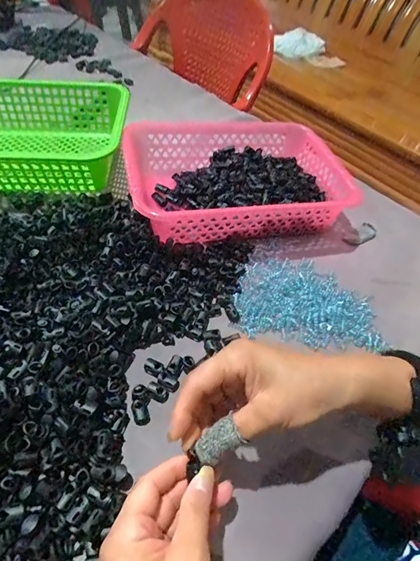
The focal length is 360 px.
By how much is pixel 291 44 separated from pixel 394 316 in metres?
2.11

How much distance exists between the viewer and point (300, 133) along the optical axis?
0.60m

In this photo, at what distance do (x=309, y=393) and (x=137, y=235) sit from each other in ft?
0.96

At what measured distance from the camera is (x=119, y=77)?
830mm

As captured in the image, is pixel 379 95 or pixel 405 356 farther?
pixel 379 95

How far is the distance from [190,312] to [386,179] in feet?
3.91

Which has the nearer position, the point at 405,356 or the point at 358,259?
the point at 405,356

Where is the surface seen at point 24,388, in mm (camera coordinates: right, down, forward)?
(-158, 92, 307)

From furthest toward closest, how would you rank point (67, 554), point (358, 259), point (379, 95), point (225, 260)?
point (379, 95)
point (358, 259)
point (225, 260)
point (67, 554)

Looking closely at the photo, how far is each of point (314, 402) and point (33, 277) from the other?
32.9 cm

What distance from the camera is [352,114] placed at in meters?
1.67

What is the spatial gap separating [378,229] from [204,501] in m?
0.47

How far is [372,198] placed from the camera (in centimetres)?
60.8

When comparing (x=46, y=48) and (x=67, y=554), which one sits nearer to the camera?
(x=67, y=554)

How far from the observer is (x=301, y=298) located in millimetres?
441

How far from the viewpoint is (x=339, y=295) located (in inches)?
17.91

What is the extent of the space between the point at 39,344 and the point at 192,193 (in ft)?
0.95

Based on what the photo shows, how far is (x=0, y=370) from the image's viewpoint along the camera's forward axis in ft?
1.04

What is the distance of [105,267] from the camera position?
0.44 meters

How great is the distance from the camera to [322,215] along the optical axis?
19.67 inches

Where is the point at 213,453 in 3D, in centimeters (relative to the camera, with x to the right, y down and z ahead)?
(0.2, 12.7, 26.4)

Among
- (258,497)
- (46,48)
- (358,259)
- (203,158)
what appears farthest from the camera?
(46,48)

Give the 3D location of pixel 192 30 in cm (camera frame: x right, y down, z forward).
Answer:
(-4.8, -69.8, 100.9)
